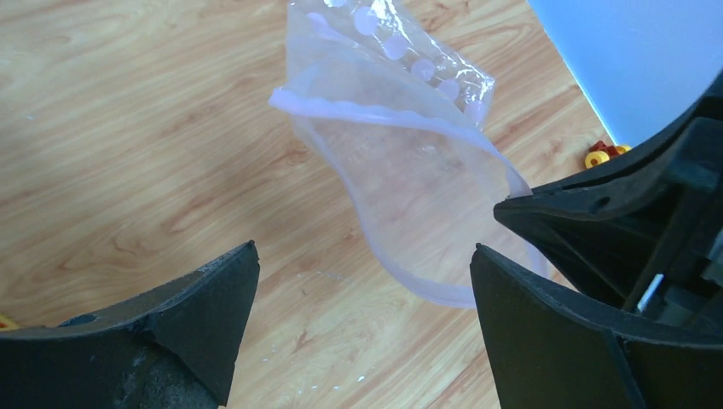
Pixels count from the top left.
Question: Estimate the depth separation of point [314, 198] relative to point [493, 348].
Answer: ~256mm

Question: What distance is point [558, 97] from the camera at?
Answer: ~511mm

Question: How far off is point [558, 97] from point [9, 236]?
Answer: ~621mm

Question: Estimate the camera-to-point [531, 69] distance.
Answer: ~504mm

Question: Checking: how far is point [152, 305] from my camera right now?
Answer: ~83mm

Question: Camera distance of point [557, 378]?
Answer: ~83mm

